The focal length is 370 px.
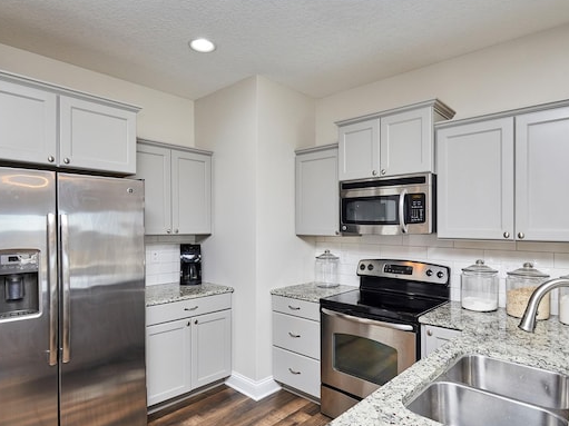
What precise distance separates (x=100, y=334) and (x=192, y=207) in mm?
1355

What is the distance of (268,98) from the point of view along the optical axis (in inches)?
125

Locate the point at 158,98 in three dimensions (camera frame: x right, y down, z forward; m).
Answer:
(-1.18, -1.07, 3.47)

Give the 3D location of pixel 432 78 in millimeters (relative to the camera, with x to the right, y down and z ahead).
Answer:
(1163, -1057, 2893)

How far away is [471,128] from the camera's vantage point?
2351mm

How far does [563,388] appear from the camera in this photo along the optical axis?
4.37ft

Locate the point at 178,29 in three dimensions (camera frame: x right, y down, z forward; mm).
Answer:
(-677, -1175, 2375)

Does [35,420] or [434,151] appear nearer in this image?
[35,420]

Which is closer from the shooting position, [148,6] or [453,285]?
[148,6]

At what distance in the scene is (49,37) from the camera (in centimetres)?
247

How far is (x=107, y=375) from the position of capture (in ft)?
7.32

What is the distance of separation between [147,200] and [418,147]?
2123 millimetres

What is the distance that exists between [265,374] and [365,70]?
265 centimetres

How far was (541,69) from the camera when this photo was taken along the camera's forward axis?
94.5 inches

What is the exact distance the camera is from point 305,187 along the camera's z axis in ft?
10.8

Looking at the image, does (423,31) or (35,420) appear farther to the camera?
(423,31)

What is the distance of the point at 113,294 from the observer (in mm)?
2258

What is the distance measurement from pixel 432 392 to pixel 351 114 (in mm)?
2618

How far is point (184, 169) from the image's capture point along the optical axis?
10.6ft

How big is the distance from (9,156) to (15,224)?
41 centimetres

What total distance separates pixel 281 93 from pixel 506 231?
2.10 metres
